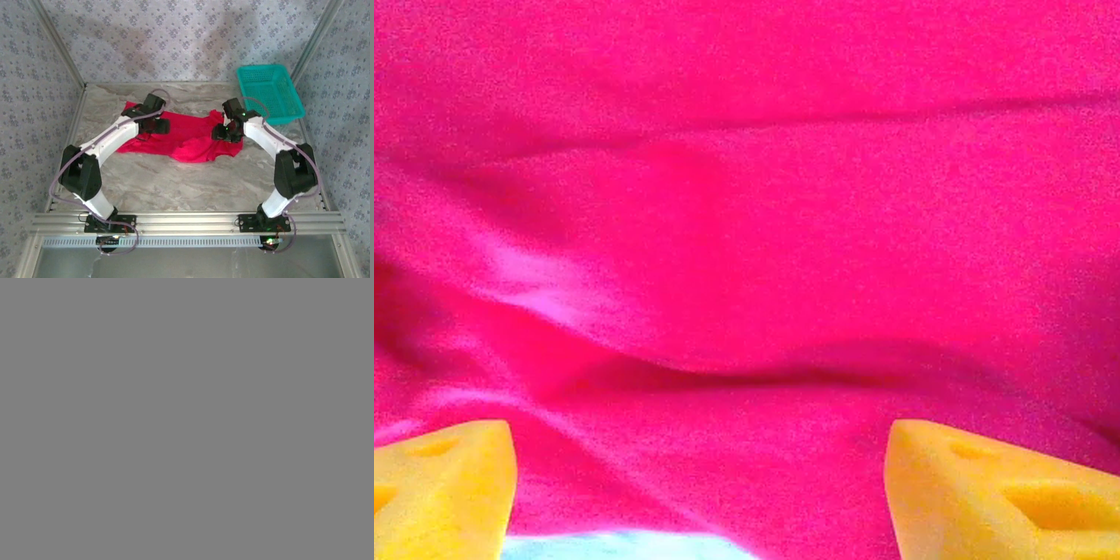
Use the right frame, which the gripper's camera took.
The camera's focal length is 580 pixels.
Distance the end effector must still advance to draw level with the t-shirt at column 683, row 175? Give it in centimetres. 14 centimetres
